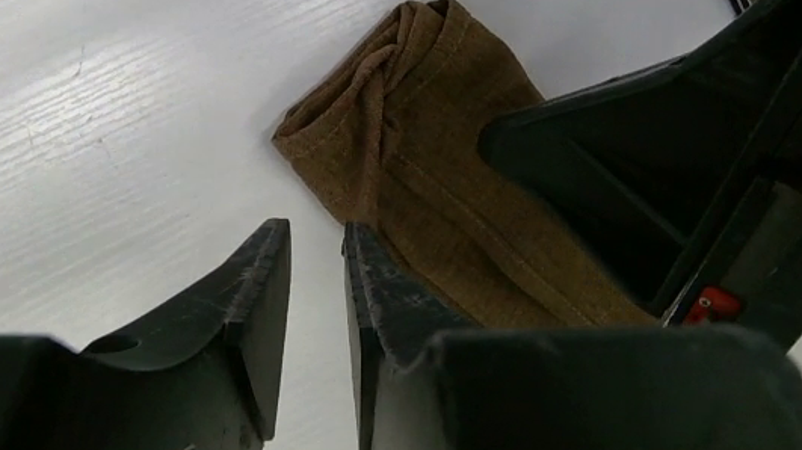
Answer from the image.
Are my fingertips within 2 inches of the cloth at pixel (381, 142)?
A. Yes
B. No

B.

